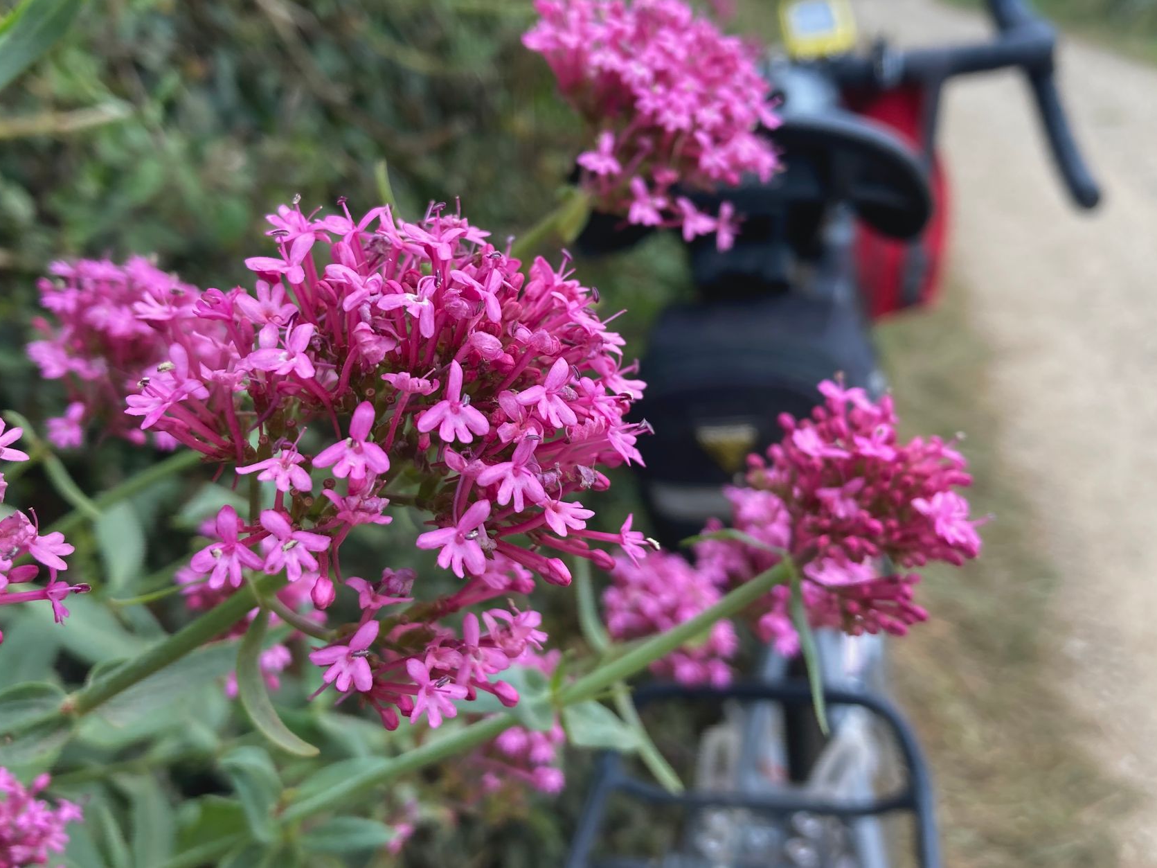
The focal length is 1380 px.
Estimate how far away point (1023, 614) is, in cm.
127.8
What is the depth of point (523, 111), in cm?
108.8
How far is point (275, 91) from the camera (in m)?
0.867
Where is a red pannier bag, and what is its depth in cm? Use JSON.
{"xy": [885, 254], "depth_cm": 97.9}
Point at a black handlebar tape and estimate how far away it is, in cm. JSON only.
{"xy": [1041, 77], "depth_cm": 88.1}
